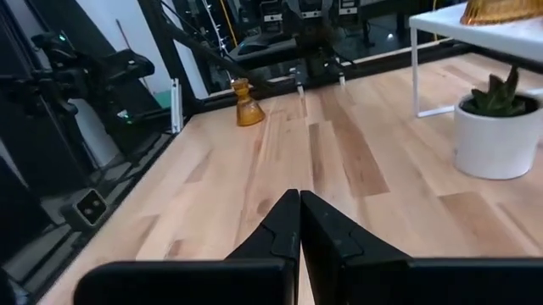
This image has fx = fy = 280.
In this image, the depth of the spot at x=484, y=149 is roughly 28.7 centimeters.
In this image, the depth of the spot at x=238, y=242 is roughly 31.4 centimeters.
In this image, the depth of the spot at x=460, y=277 is roughly 3.5 centimeters.
In this image, the depth of the spot at x=22, y=25 is roughly 194.3 centimeters.
In this image, the depth of the spot at x=456, y=192 is roughly 29.8 centimeters.
In this image, the depth of the spot at x=495, y=167 is roughly 29.0 centimeters.
From the viewpoint of this photo, the spot at x=329, y=274 is 6.6 centimeters away.
